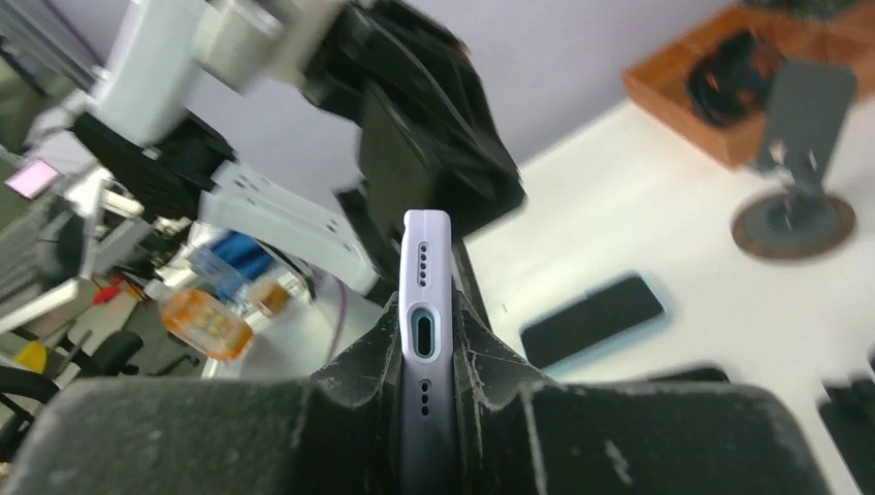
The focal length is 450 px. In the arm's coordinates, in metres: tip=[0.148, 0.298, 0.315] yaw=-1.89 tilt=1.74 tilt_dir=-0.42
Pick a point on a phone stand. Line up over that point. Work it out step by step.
Phone stand: pixel (797, 222)
Spot straight below the gripper: below the picture
Error right in the picture ≈ 0.216 m
Error up in the picture ≈ 0.230 m
Picture right, in the arm's axes = (cos(yaw), sin(yaw)) = (cos(-1.89), sin(-1.89)) = (-0.314, -0.949)
Picture up, in the arm's axes = (-sin(yaw), cos(yaw)) = (0.949, -0.314)
Move = error right × picture right + error up × picture up = 0.216 × (-0.314, -0.949) + 0.230 × (0.949, -0.314) = (0.150, -0.277) m
Target = tip + move = (0.148, 0.298) + (0.150, -0.277) = (0.298, 0.021) m
Distance to move = √(0.150² + (-0.277)²) = 0.315 m
Already lined up (within 0.02 m)? 0.315 ≥ 0.02, so no
